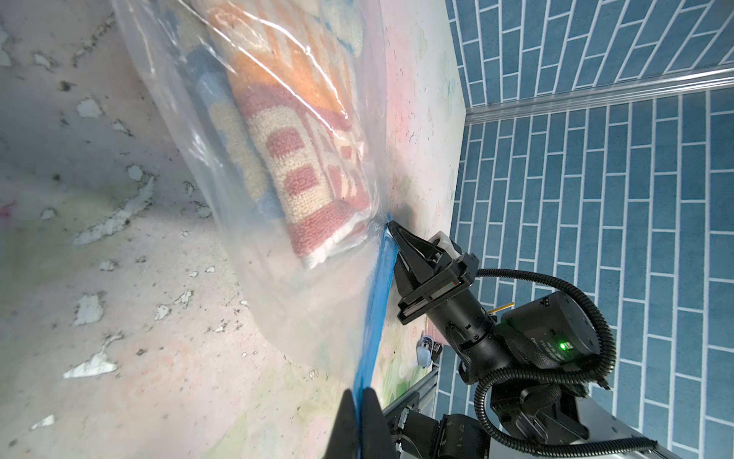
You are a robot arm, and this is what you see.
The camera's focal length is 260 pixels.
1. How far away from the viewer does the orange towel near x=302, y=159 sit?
7.0 in
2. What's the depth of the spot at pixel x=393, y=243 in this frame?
11.4 in
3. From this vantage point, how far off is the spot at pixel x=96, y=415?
4.5 in
